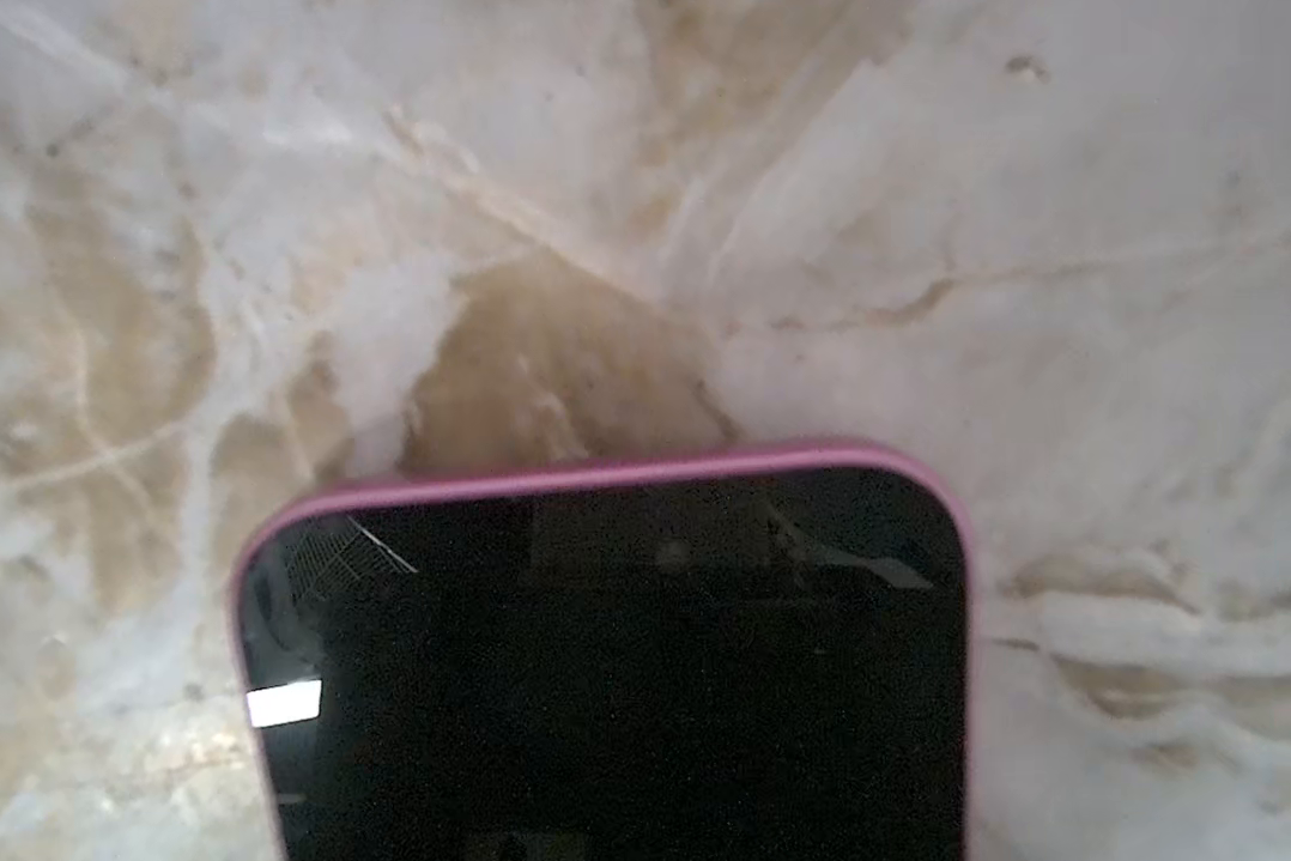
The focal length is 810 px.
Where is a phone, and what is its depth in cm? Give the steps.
Position in the image: (608, 687)
Edges: (280, 833), (964, 833)
Apparent size = 964 - 280 = 684 px
Real size: about 7.0 cm
Distance from the camera = focal length * real size / apparent size = 810 * 7.0 / 684 = 8.3 cm
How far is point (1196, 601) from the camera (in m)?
0.088
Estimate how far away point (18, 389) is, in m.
0.081
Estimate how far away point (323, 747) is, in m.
0.081
